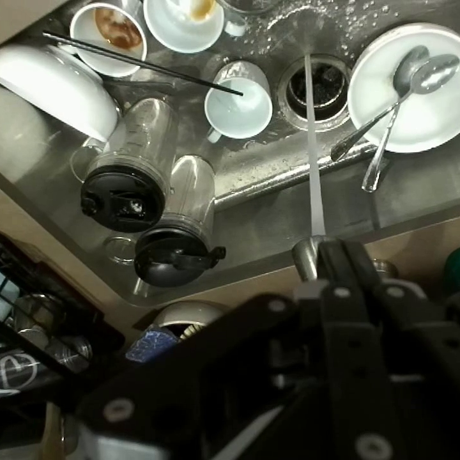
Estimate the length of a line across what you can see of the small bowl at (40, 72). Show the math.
Real size: about 7.7 cm
Opposite edges: (41, 109), (74, 57)
Size in the image = sqrt((74 - 41)^2 + (109 - 57)^2) = 62 px
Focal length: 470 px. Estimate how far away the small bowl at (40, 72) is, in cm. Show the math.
Distance = focal length * real size / size in the image = 470 * 7.7 / 62 = 58.4 cm
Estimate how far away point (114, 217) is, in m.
0.563
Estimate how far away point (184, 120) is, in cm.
68.2
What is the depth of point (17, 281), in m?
0.648
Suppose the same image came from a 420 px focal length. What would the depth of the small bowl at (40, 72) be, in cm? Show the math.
Distance = focal length * real size / size in the image = 420 * 7.7 / 62 = 52.2 cm
